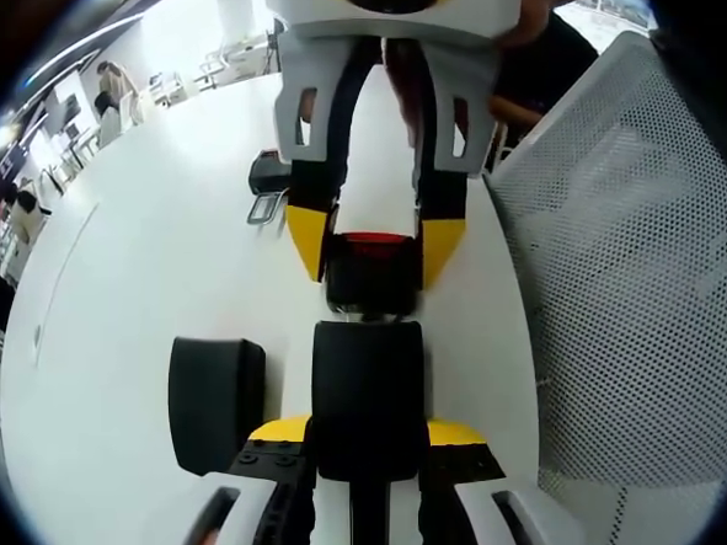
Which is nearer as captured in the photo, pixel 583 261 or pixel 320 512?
pixel 320 512

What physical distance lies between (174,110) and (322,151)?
62.3cm

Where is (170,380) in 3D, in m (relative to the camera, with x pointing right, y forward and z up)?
(-0.095, 0.093, -0.051)

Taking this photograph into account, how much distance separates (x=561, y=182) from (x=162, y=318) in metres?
0.300

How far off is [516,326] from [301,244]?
135 mm

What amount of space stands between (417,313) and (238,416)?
10.8cm

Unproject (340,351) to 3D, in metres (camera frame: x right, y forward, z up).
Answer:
(-0.009, 0.099, -0.031)

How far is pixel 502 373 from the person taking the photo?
0.411 feet

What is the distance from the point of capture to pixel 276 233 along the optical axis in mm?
173

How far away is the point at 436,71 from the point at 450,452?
0.146 metres

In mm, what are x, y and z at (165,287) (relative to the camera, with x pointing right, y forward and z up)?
(-145, 150, -8)

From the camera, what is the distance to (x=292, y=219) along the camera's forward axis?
0.395 ft

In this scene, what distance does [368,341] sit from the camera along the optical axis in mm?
102

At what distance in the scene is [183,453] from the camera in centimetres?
7.8

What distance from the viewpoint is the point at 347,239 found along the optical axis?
0.135 m

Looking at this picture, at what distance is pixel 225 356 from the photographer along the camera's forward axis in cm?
10.3

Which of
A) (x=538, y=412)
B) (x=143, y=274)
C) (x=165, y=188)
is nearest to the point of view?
(x=538, y=412)

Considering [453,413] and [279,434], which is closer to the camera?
[279,434]

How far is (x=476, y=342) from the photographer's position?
5.33 inches

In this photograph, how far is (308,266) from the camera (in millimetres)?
134

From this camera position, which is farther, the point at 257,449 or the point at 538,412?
the point at 538,412

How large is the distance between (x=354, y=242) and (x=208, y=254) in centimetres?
11.2

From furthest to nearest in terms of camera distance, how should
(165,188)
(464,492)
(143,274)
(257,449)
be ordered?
(165,188), (143,274), (257,449), (464,492)
